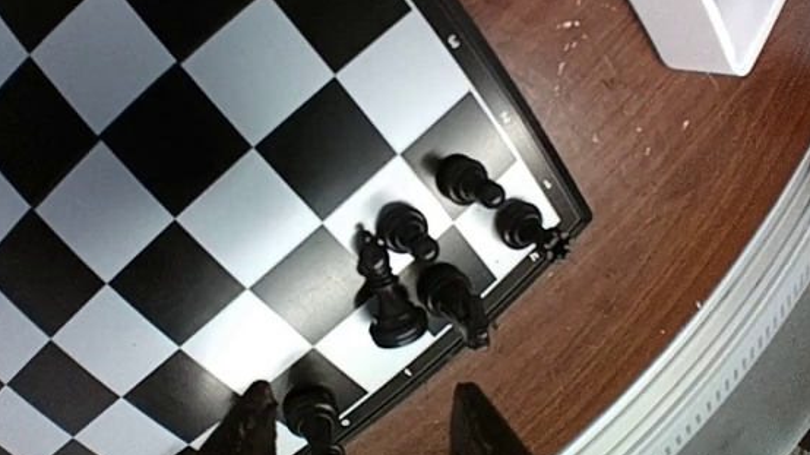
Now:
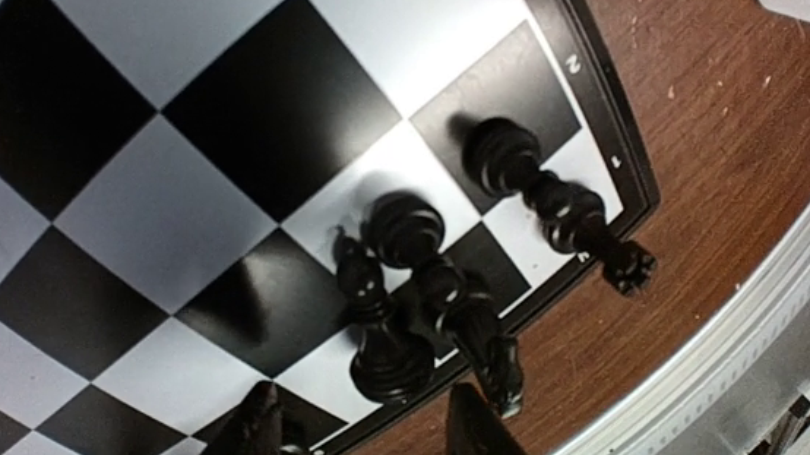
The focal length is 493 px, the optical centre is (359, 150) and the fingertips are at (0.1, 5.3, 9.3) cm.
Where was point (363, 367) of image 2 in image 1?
[378, 323]
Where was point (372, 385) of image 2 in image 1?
[385, 333]
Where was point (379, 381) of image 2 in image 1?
[390, 329]
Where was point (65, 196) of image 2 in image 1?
[186, 200]
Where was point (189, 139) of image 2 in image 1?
[270, 164]
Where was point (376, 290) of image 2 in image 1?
[385, 266]
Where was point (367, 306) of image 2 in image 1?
[379, 276]
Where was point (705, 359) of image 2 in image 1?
[683, 375]
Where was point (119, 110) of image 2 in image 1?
[228, 146]
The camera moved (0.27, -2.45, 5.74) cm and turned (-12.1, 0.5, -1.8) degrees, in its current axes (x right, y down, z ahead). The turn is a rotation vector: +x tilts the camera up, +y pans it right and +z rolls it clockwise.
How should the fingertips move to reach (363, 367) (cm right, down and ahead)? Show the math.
Same point in image 1: (378, 323)
Lens distortion: small
Corrected for the turn = (378, 323) rotated by (12.1, -0.5, 1.8) degrees = (369, 213)
Shift in y = 213 - 367 = -154 px
Pixels from centre = 213 - 150 = 63 px
Depth = (focal length * move down - pixels from centre * move ahead) / shift = (493 * (-2.45) - 63 * 5.74) / (-154) = (-1207.85 - 361.62) / (-154) = -1569.47 / (-154) = 10.2 cm
Right of the camera ≈ 0.1 cm
Down from the camera ≈ 4.8 cm
From the fingertips = (right, down, depth) - fingertips = (0.1, 4.8, 10.2) - (0.1, 5.3, 9.3) = (0.0, -0.5, 0.9) cm
Between the fingers? maybe
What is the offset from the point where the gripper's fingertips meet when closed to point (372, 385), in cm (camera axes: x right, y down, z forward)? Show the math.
Same point in image 1: (385, 333)
Lens distortion: significant, but it mostly cancels in the depth
Corrected for the turn = (385, 333) rotated by (12.1, -0.5, 1.8) degrees = (376, 222)
Shift in y = 222 - 385 = -163 px
Pixels from centre = 222 - 150 = 72 px
Depth = (focal length * move down - pixels from centre * move ahead) / shift = (493 * (-2.45) - 72 * 5.74) / (-163) = (-1207.85 - 413.28) / (-163) = -1621.13 / (-163) = 9.9 cm
Right of the camera ≈ 0.3 cm
Down from the camera ≈ 5.1 cm
From the fingertips = (right, down, depth) - fingertips = (0.3, 5.1, 9.9) - (0.1, 5.3, 9.3) = (0.2, -0.2, 0.6) cm
Between the fingers? maybe
